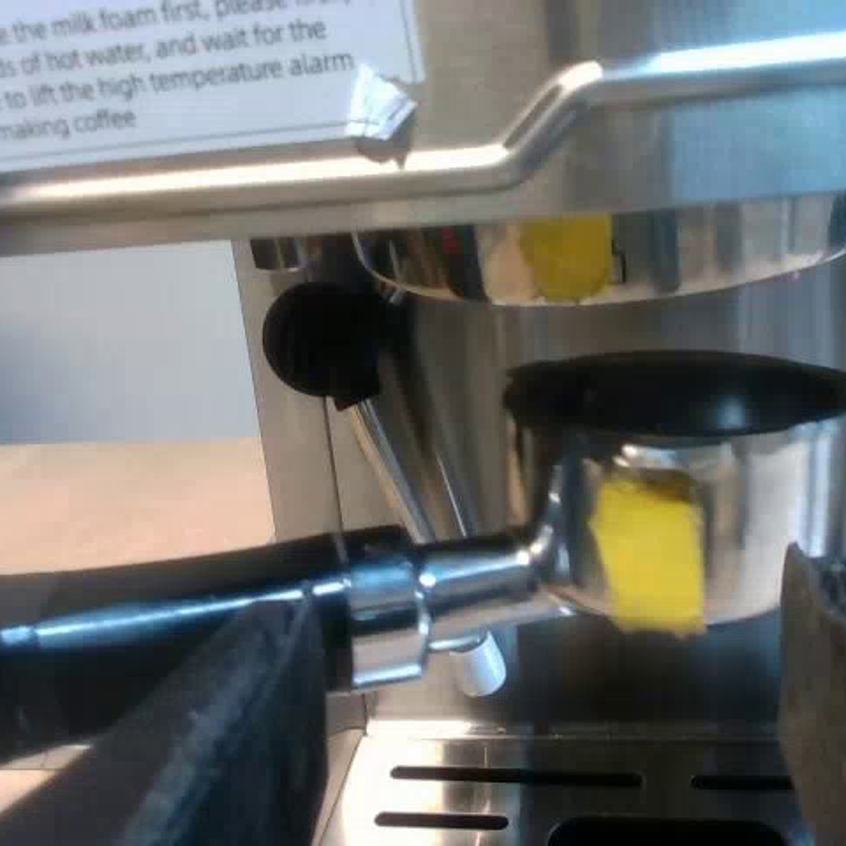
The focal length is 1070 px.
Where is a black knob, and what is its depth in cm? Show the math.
Location: (319, 346)
Opposite edges: (265, 321), (380, 357)
Apparent span = sqrt((380 - 265)**2 + (357 - 321)**2) = 121 px
Real span ~ 2.7 cm
Depth = focal length * real span / apparent span = 1070 * 2.7 / 121 = 23.9 cm
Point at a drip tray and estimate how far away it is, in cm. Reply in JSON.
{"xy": [485, 778], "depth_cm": 28.9}
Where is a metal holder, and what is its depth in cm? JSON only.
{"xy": [695, 510], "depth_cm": 18.1}
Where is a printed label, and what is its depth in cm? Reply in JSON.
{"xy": [168, 71], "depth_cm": 12.9}
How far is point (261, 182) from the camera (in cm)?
13.4
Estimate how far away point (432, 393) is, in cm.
26.5
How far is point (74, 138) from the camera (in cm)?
13.4
